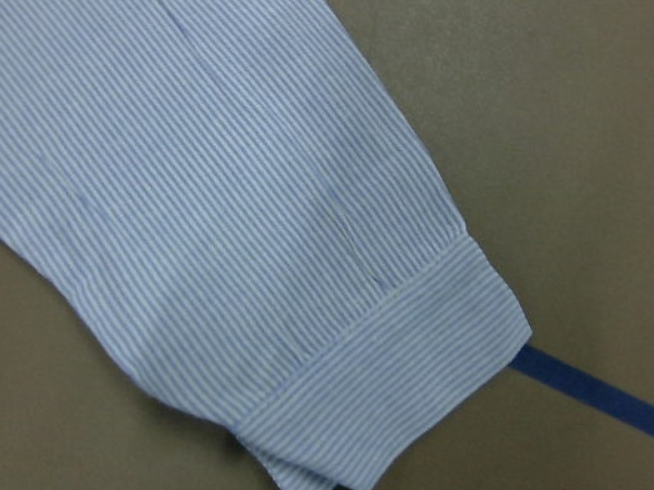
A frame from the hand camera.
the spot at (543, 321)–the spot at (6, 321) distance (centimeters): 18.7
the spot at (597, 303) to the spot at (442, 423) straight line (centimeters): 7.3
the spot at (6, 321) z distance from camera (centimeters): 19.5
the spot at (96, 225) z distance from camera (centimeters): 19.5
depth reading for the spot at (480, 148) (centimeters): 21.9
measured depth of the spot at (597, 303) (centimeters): 21.5
